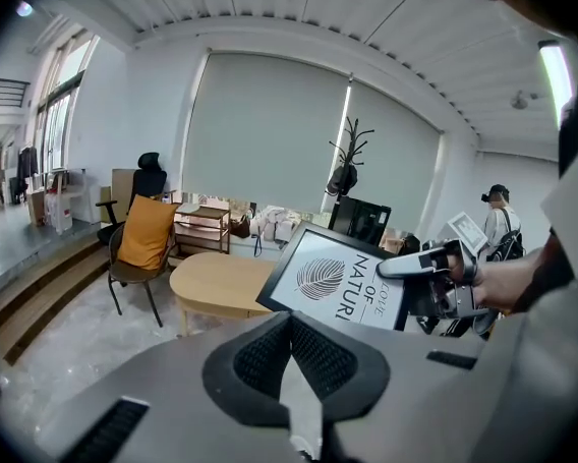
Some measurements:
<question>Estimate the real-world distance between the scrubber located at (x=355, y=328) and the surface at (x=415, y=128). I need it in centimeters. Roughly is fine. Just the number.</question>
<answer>scrubber not found</answer>
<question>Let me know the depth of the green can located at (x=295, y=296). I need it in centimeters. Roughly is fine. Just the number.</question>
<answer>can't see any green can</answer>
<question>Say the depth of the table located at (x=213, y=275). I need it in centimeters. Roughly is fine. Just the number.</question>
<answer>87</answer>
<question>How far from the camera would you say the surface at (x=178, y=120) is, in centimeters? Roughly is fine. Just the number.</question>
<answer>121</answer>
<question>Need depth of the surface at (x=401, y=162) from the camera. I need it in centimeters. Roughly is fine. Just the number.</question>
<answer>174</answer>
